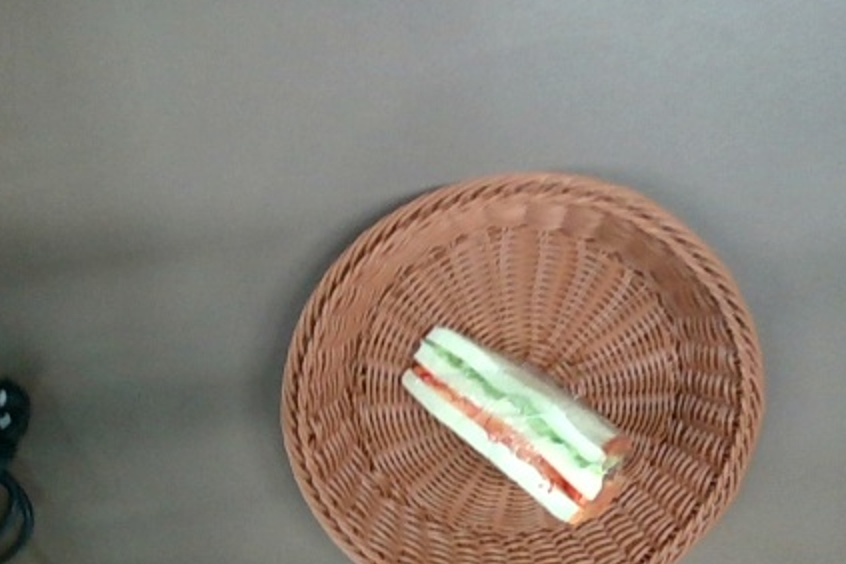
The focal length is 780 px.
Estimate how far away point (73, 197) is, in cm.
48.5
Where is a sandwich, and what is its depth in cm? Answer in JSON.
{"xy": [515, 423], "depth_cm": 43.8}
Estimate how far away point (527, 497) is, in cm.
53.5
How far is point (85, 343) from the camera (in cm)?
51.6
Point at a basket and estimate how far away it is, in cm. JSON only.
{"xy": [379, 503], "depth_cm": 52.7}
